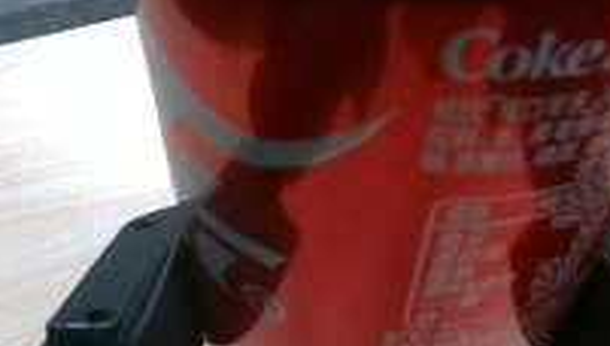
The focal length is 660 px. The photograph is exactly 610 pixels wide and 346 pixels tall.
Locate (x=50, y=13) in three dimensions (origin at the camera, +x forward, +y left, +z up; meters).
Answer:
(1.448, 0.545, 0.340)

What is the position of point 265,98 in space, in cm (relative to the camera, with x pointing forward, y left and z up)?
(5.1, 0.3, 0.6)

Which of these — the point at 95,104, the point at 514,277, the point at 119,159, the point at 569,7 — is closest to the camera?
the point at 569,7

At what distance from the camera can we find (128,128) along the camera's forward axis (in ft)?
0.86

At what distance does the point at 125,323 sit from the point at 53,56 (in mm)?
248

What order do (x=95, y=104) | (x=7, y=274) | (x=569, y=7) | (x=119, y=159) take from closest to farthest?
(x=569, y=7) → (x=7, y=274) → (x=119, y=159) → (x=95, y=104)

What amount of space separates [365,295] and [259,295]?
0.01 metres

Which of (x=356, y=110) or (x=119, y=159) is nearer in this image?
(x=356, y=110)

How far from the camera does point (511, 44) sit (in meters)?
0.04

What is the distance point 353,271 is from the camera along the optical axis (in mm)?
61

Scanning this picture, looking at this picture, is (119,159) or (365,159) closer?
(365,159)

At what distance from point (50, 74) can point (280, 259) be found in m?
0.25

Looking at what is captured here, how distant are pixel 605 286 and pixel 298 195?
49 millimetres

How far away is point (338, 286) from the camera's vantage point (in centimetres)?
6.3

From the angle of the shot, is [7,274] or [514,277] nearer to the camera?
[514,277]

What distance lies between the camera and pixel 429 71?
0.04 metres

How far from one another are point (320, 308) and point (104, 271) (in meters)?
0.03

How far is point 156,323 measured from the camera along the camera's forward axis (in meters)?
0.08

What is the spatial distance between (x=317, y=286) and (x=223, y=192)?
1.3 cm

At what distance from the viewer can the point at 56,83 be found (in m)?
0.28

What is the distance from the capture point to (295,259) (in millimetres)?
62

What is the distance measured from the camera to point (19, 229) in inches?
8.99

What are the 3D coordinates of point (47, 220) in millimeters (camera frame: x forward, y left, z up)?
(231, 89, -17)
